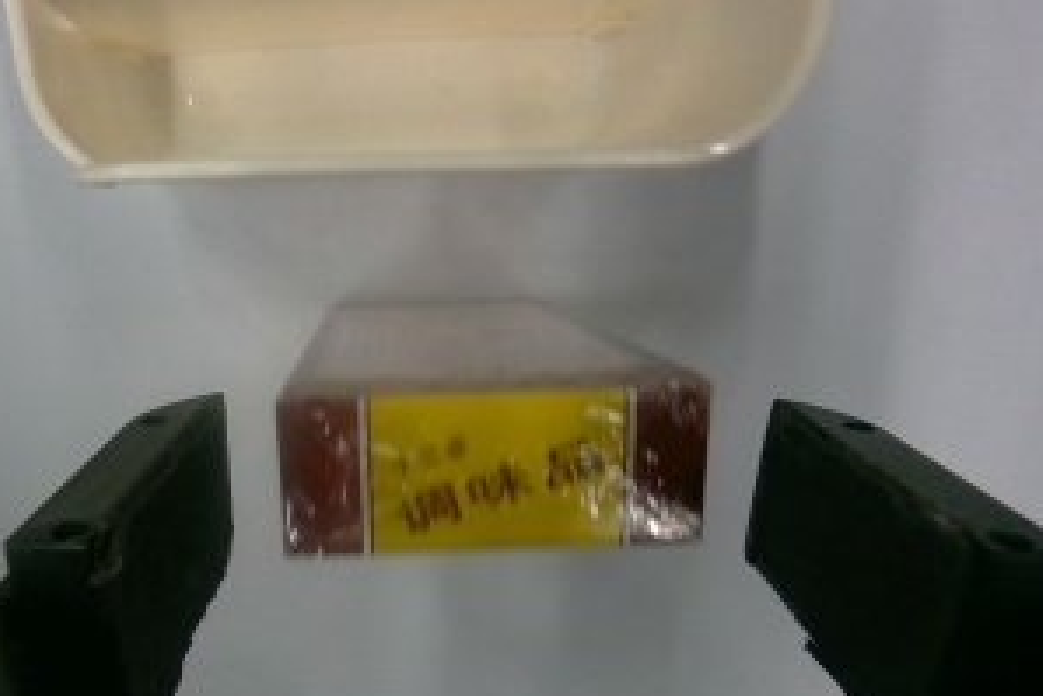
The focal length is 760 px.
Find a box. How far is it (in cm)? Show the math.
Location: (484, 431)
Edges: (278, 432), (708, 421)
Size in pixels = sqrt((708 - 278)^2 + (432 - 421)^2) = 430 px
Actual size ≈ 5.7 cm
Depth = focal length * actual size / size in pixels = 760 * 5.7 / 430 = 10.1 cm
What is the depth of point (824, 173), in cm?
21.7
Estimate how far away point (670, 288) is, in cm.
22.2
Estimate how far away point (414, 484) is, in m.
0.103
